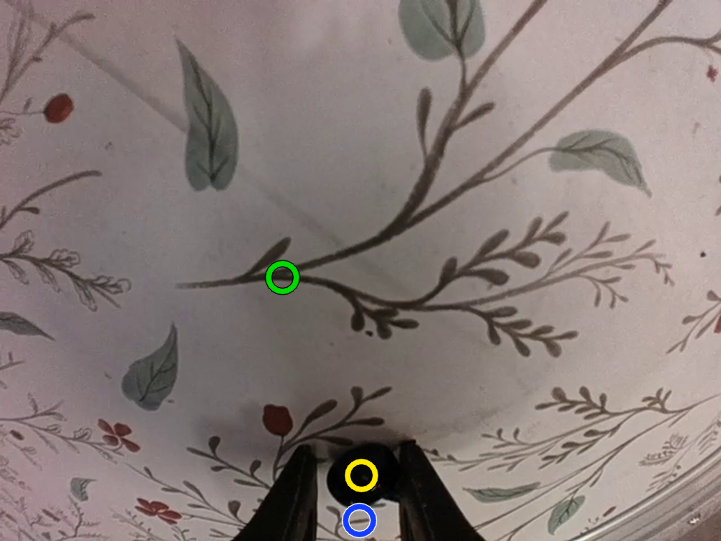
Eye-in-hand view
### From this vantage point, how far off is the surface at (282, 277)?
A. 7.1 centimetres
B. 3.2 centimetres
A. 7.1 centimetres

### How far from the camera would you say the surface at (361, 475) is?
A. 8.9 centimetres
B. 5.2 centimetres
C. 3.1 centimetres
A. 8.9 centimetres

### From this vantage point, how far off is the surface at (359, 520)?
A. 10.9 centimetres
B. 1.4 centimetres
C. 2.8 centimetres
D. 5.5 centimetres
A. 10.9 centimetres

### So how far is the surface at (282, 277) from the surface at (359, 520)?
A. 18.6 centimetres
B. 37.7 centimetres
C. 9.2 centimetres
C. 9.2 centimetres

